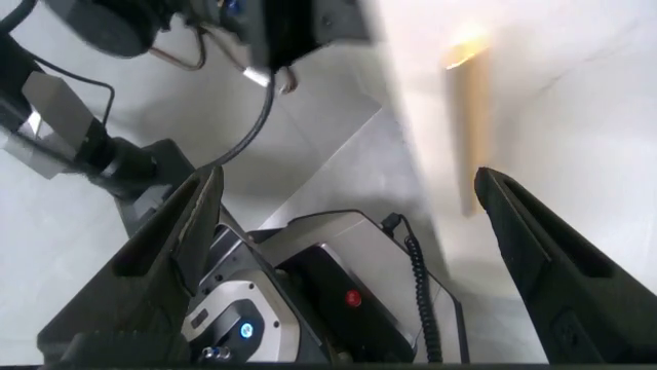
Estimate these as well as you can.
Give me the depth of the spot at (216, 344). [millimeters]
Answer:
521
As seen in the photo, which lies farther from the camera: the spot at (239, 78) or the spot at (126, 44)?
Answer:
spot at (239, 78)
From the camera, how far is the spot at (218, 120)? [millimeters]
Answer:
769
What's the camera depth reading for the spot at (22, 294)? [millimeters]
Answer:
661
Along the viewing direction, how far away is the spot at (22, 209)? [millimeters]
Answer:
588
Checking: how far is the spot at (239, 78) from the spot at (218, 120)? [millimeters]
Answer:
110
